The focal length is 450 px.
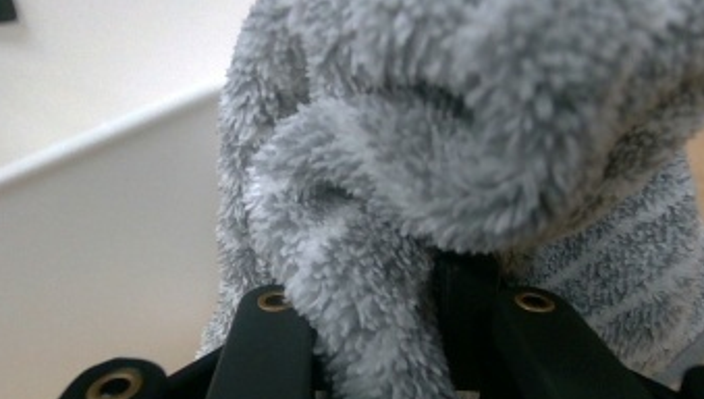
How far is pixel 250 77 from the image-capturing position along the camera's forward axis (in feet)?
0.271

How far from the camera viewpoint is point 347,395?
68 mm

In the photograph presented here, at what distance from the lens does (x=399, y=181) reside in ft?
0.241

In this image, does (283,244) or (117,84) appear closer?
(283,244)

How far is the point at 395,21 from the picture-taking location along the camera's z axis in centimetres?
6.8

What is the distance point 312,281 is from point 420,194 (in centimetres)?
2.3

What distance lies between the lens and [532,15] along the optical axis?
6.2cm

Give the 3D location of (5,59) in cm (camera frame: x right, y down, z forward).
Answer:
(-18.2, -7.4, 23.0)

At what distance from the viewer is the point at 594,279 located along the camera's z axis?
0.340 ft

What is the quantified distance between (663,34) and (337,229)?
0.054 m

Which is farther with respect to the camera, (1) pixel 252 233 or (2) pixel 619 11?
(1) pixel 252 233

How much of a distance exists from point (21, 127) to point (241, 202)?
0.246 m

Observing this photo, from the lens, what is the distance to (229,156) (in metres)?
0.088

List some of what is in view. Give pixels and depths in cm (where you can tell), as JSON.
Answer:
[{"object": "grey towel", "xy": [476, 119], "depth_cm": 6.8}, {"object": "white tub", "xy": [50, 275]}]

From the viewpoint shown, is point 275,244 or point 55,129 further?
point 55,129

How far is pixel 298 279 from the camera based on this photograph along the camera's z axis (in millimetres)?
76

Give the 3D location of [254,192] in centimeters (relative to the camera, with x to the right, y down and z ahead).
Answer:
(-1.8, -0.1, 8.3)

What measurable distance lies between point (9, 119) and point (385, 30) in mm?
274
